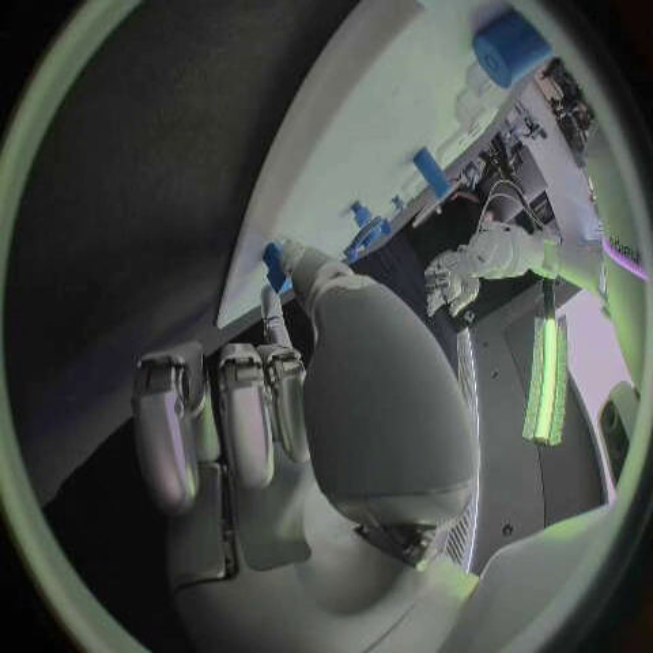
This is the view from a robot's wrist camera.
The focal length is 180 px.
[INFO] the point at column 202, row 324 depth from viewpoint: 151 mm
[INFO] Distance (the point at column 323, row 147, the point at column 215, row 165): 44 mm
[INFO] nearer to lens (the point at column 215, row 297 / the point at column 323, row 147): the point at column 323, row 147
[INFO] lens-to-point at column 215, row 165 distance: 56 mm
